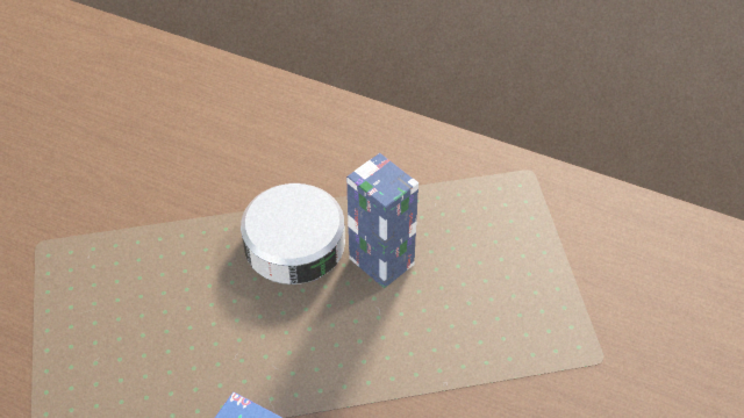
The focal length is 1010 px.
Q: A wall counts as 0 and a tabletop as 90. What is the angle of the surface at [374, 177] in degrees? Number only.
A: 90
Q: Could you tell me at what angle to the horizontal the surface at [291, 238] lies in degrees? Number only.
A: 0
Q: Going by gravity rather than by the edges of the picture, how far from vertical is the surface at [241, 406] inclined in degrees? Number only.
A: 90
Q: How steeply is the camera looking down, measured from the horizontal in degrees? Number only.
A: 52
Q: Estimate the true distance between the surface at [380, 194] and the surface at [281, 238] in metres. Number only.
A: 0.11
